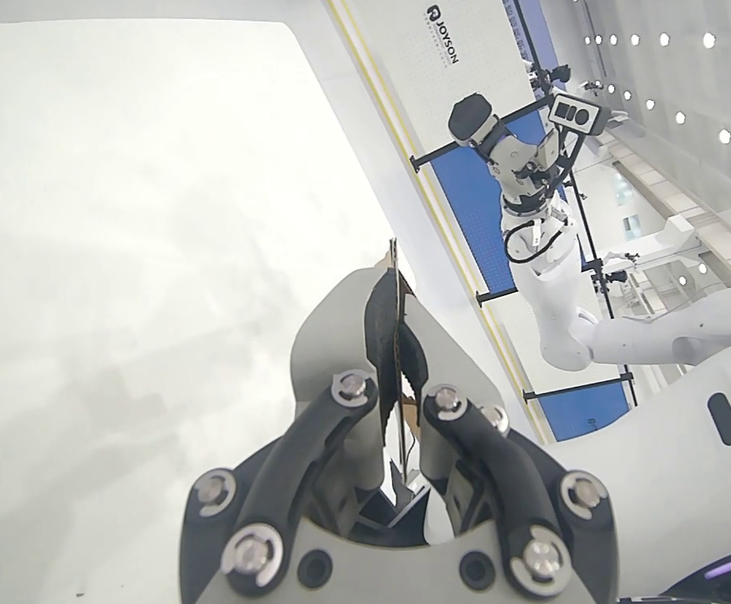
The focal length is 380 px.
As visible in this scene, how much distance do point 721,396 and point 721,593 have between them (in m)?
0.21

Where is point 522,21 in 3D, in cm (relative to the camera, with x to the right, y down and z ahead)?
(106.1, -191.0, 242.0)

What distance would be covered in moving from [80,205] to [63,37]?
0.16 m

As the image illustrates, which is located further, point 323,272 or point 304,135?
point 304,135

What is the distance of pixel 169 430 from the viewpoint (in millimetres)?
319

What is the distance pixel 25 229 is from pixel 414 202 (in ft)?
9.55

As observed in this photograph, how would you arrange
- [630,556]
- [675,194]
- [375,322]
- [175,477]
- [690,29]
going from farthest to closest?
1. [675,194]
2. [690,29]
3. [630,556]
4. [175,477]
5. [375,322]

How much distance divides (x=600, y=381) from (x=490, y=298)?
67.43 inches

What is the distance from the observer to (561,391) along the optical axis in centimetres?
421.1

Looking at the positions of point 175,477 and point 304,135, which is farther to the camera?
point 304,135

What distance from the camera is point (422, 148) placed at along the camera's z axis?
3153 mm

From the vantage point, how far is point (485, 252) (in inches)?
135.99

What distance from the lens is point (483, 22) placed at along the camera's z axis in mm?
2499

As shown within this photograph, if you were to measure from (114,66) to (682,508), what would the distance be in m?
0.73

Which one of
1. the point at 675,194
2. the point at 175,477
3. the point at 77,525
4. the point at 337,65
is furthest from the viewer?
the point at 675,194

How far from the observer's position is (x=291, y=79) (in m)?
0.66

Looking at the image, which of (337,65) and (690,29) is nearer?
(337,65)

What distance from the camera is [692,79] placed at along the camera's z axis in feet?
15.45

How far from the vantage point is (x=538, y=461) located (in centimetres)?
7.5

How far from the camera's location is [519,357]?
4.14 m

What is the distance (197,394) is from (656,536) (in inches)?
19.96

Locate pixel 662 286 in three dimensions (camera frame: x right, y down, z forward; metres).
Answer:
(4.602, -0.235, 5.404)

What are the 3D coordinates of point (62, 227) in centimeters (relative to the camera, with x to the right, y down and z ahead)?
(-22.8, -5.6, 29.5)
